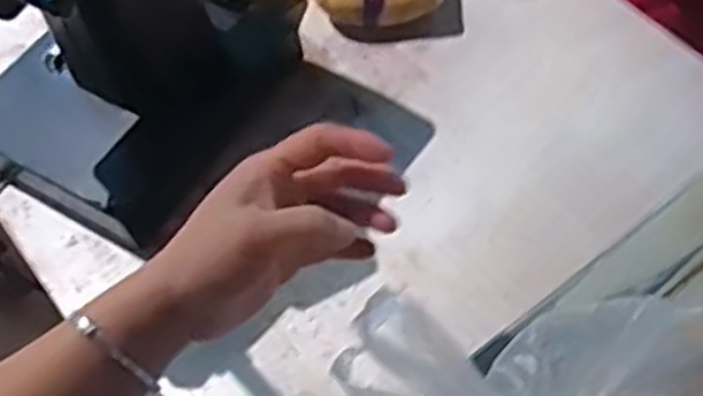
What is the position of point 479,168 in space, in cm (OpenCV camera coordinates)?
(12.1, -2.7, 80.6)

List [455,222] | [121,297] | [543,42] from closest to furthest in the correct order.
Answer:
[121,297]
[455,222]
[543,42]

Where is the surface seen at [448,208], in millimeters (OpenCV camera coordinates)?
(90, 10, 790)

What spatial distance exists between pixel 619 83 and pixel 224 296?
51.7 centimetres

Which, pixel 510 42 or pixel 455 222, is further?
pixel 510 42

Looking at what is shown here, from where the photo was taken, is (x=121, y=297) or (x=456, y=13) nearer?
(x=121, y=297)

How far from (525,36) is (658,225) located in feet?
1.143

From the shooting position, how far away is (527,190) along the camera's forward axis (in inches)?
31.26

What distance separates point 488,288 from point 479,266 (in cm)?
2.2

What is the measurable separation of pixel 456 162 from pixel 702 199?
274 mm

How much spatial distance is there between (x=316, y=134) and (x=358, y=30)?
0.437m

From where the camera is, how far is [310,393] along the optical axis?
718 mm

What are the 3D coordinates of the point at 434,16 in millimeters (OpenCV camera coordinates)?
(86, -183, 882)

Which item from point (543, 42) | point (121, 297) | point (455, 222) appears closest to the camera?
point (121, 297)

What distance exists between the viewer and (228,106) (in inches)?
32.60

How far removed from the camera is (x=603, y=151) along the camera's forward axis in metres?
0.791

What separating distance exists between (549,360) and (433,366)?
7.1 centimetres

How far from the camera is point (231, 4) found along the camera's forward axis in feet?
2.764

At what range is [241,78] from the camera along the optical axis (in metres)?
0.831

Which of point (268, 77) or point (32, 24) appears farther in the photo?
point (32, 24)

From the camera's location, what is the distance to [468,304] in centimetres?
75.0

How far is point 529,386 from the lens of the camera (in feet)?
1.448

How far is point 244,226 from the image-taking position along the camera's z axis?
16.74 inches
